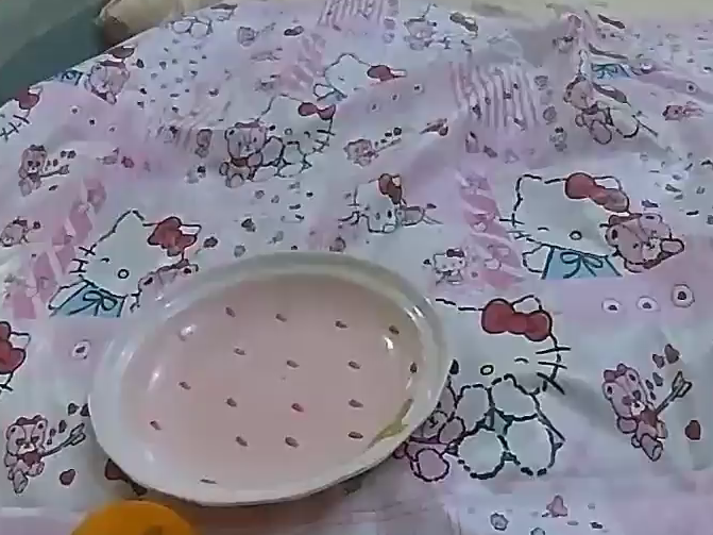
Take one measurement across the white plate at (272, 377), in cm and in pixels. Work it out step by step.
Actual size: about 19.5 cm
Opposite edges: (95, 431), (441, 327)
Apparent size = sqrt((441 - 95)^2 + (431 - 327)^2) = 361 px
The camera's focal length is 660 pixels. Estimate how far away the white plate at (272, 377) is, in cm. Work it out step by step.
Depth = focal length * actual size / apparent size = 660 * 19.5 / 361 = 35.7 cm
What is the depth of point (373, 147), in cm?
55.1
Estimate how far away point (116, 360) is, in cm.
36.4
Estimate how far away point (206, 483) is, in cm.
30.3
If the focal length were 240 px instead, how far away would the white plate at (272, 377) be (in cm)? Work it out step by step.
Depth = focal length * actual size / apparent size = 240 * 19.5 / 361 = 13.0 cm
